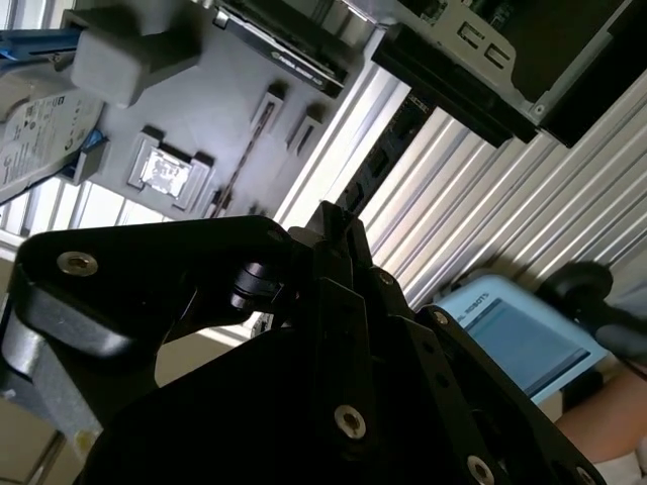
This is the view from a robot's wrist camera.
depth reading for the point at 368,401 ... 2.6 inches
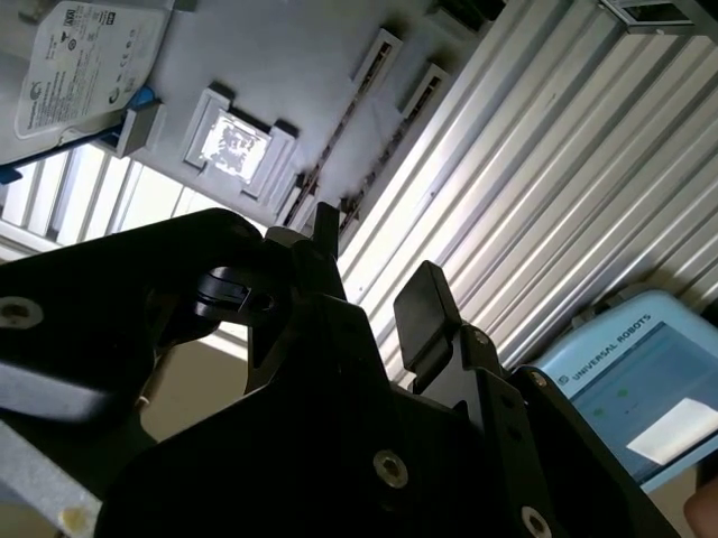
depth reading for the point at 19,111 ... 7.0 inches
